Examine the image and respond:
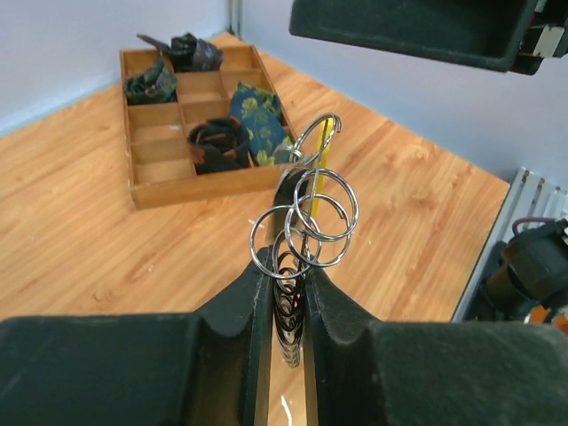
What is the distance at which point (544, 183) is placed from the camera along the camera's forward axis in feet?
2.143

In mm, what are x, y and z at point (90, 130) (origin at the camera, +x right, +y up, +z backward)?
(-337, 144, -580)

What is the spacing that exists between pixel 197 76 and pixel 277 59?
22.7 cm

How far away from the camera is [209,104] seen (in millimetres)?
596

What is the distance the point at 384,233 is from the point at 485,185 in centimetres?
24.7

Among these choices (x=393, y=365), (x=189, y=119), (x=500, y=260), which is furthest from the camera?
(x=189, y=119)

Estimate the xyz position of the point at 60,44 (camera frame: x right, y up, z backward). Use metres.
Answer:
(-0.380, 0.284, -0.568)

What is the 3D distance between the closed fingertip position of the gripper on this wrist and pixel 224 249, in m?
0.344

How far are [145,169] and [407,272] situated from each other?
42.7 cm

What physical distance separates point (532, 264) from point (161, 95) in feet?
1.892

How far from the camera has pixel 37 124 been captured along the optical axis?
0.572 m

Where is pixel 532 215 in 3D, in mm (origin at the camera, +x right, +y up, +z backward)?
(425, 2, -600)

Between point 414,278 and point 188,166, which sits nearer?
point 414,278

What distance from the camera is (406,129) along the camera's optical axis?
0.694 metres

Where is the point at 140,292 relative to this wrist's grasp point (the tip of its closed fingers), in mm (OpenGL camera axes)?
(-185, -77, -281)

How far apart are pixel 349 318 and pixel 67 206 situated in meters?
0.528

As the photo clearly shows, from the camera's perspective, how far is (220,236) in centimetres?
49.2

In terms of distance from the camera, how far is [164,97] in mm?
574

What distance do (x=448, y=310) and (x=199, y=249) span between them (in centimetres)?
35.1

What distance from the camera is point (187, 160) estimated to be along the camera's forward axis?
22.15 inches

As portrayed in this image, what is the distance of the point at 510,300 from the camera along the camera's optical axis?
0.440 meters

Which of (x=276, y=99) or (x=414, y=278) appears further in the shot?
(x=276, y=99)

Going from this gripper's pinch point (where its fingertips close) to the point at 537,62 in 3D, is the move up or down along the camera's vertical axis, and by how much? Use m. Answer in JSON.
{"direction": "up", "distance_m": 0.078}

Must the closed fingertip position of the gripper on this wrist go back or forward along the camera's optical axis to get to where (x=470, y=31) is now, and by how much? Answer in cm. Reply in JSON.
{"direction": "back", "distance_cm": 3.1}

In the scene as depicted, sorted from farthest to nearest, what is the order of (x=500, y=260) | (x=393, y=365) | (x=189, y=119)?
(x=189, y=119) > (x=500, y=260) > (x=393, y=365)

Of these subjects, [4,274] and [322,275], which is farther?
[4,274]

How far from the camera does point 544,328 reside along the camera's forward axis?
35mm
